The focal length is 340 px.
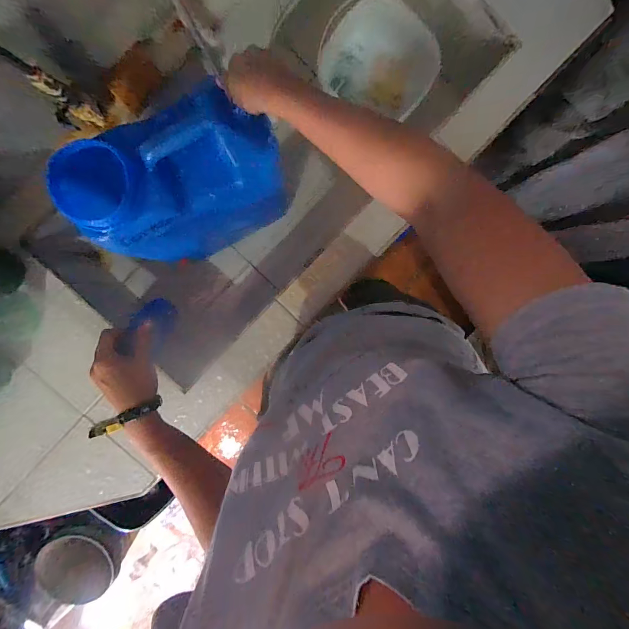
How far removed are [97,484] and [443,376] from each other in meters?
0.82

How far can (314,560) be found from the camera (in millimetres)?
203

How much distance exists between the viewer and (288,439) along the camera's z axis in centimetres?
28.7

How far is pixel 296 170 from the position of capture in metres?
0.83

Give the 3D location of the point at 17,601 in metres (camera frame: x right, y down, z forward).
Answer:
(-1.153, 1.117, 1.322)

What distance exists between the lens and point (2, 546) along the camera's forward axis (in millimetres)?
1288

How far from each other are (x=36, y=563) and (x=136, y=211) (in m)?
1.66

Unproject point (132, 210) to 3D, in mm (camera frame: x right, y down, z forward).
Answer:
(-274, -157, 513)

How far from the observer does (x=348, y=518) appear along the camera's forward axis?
0.21m

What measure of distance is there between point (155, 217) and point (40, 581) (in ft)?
5.62

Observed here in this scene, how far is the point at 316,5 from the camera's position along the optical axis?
29.71 inches

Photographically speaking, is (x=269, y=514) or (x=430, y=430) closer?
(x=430, y=430)

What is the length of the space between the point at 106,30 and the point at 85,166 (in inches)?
10.59

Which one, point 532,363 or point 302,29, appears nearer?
point 532,363

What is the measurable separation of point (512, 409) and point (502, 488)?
3.9cm

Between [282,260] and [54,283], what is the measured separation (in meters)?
0.49

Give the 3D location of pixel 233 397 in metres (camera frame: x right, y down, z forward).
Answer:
(-0.171, 0.176, 0.717)

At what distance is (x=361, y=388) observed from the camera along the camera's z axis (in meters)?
0.27

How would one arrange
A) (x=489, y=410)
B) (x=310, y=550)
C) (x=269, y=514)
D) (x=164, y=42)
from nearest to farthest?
1. (x=489, y=410)
2. (x=310, y=550)
3. (x=269, y=514)
4. (x=164, y=42)

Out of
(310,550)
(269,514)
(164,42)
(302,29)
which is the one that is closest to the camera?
(310,550)

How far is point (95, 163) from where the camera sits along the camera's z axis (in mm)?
471

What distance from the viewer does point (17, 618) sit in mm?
1315

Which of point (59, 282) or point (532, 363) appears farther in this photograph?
point (59, 282)
